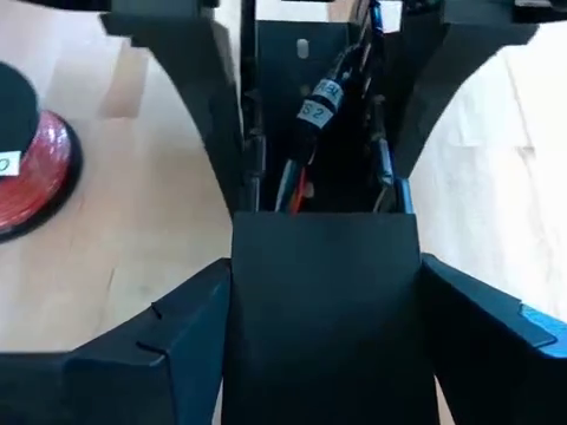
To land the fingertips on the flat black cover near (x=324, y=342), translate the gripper 0.005 m left, 0.005 m down and 0.022 m back.
